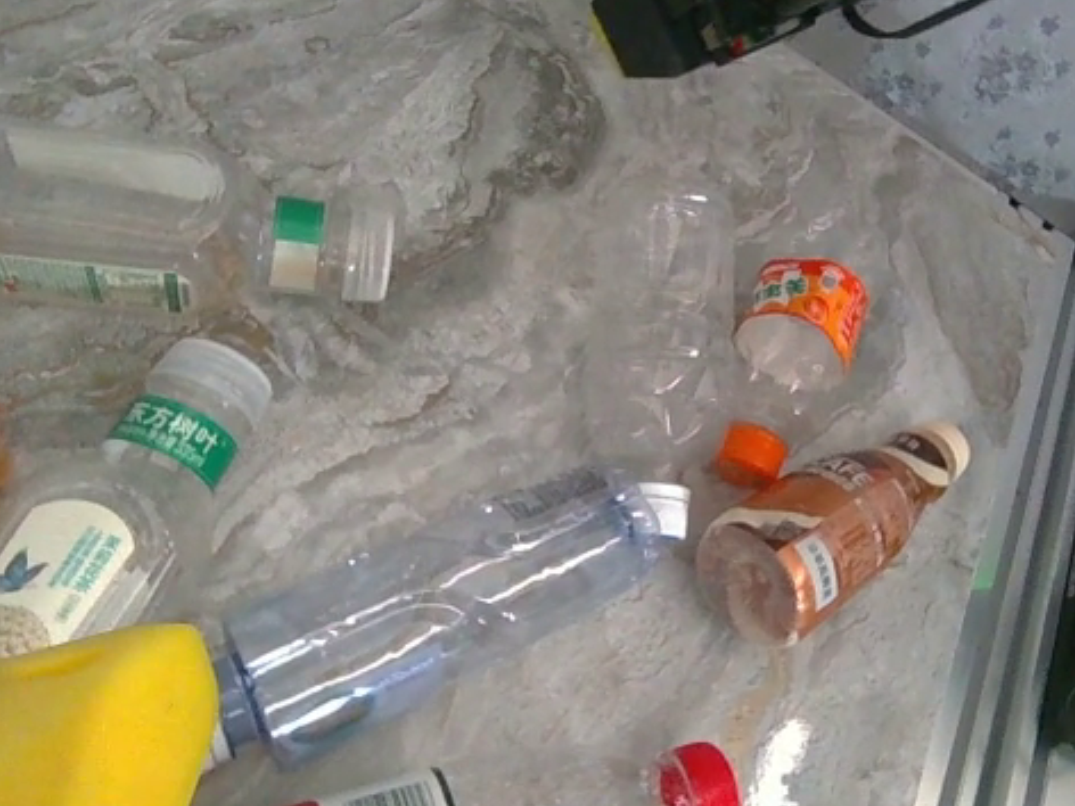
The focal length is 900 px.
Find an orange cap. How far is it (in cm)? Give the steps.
Location: (752, 454)
Edge pixels: (723, 445), (780, 468)
Apparent span = √((780 − 723)² + (468 − 445)²) = 61 px
Physical span ≈ 2.8 cm
Depth = focal length × physical span / apparent span = 900 × 2.8 / 61 = 41.3 cm
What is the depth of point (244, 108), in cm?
43.5
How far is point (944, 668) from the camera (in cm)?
41.9
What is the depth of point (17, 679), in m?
0.076
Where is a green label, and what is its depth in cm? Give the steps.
Location: (160, 424)
Edge pixels: (127, 411), (231, 463)
Apparent span = √((231 − 127)² + (463 − 411)²) = 116 px
Physical span ≈ 3.8 cm
Depth = focal length × physical span / apparent span = 900 × 3.8 / 116 = 29.5 cm
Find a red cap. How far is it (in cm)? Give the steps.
Location: (695, 772)
Edge pixels: (663, 804), (737, 780)
Apparent span = √((737 − 663)² + (804 − 780)²) = 78 px
Physical span ≈ 2.7 cm
Depth = focal length × physical span / apparent span = 900 × 2.7 / 78 = 31.2 cm
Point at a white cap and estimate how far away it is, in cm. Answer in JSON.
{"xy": [210, 363], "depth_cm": 31.9}
